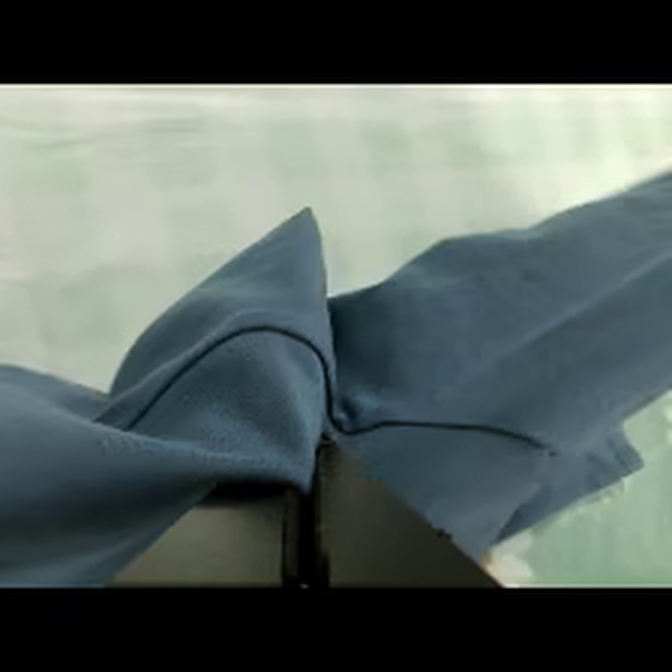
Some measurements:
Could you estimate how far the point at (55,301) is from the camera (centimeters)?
~35.8 centimeters
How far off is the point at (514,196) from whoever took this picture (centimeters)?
~56.6 centimeters
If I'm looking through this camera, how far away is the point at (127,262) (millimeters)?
~382 millimeters
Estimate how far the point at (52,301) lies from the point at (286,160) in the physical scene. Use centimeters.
~17.6 centimeters
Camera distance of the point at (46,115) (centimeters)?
~37.4 centimeters
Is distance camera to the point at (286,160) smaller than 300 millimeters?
No
